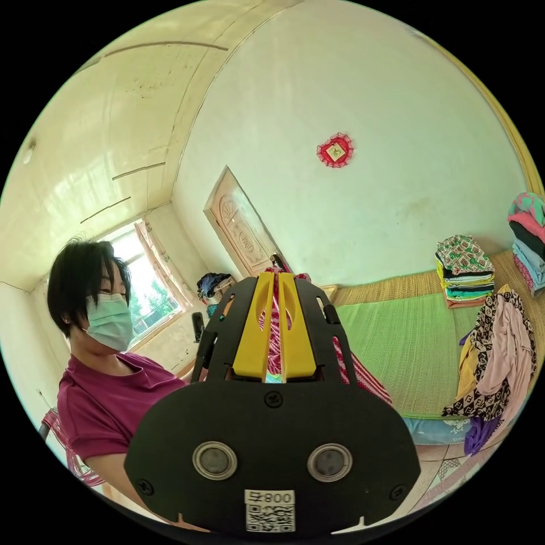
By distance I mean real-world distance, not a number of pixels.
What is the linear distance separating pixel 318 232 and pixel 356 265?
1.801 ft

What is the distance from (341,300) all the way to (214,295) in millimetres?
2334

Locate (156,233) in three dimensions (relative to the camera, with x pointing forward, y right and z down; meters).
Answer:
(3.290, -2.956, -1.126)

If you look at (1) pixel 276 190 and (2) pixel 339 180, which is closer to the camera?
(2) pixel 339 180

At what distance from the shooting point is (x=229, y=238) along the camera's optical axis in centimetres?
293.8

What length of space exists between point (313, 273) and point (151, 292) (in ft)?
12.063

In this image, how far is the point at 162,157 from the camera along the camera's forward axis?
200.8 centimetres

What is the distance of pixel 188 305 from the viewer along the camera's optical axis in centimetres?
344.2

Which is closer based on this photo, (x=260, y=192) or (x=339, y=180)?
(x=339, y=180)

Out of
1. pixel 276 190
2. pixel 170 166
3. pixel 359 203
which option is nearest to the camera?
pixel 359 203

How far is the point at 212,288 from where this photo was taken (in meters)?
2.941

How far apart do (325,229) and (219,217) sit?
206.0cm

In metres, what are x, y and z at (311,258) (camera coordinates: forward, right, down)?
(1.901, 0.488, -0.239)

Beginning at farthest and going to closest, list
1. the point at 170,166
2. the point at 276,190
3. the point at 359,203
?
the point at 170,166 → the point at 276,190 → the point at 359,203

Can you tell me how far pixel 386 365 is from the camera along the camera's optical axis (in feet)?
2.244

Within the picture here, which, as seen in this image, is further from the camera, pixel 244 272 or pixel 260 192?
pixel 244 272

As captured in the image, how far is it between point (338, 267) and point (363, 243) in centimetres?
41.8

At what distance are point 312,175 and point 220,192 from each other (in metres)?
1.694

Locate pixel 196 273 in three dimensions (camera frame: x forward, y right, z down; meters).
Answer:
(3.791, -1.967, -0.089)

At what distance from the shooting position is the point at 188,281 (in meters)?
3.635

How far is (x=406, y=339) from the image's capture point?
74.1cm

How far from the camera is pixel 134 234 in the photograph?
309.9 cm

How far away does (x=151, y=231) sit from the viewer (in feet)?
10.489
